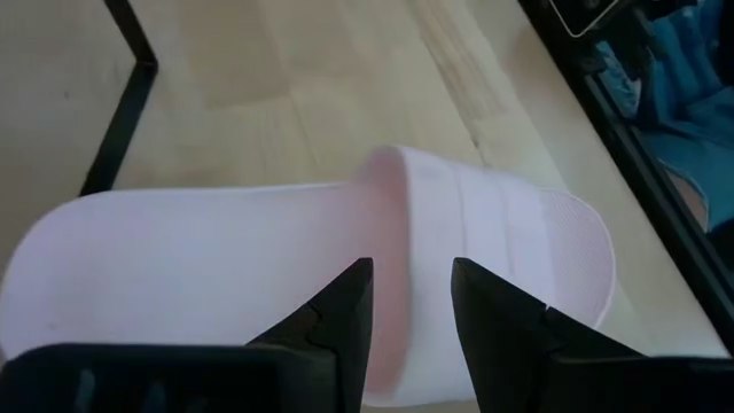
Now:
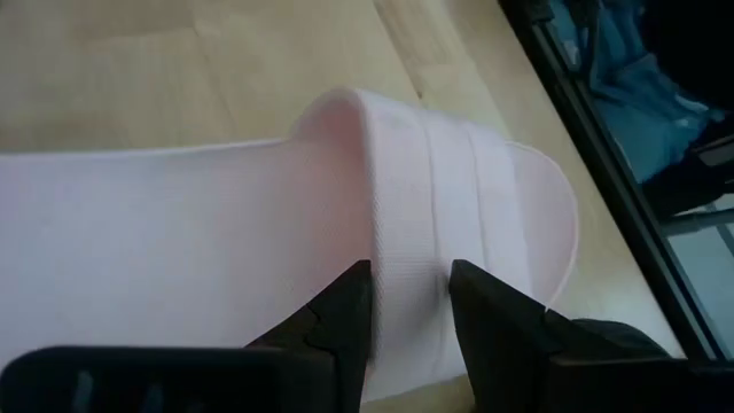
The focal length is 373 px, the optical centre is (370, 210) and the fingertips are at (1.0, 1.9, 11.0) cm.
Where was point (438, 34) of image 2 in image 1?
[494, 91]
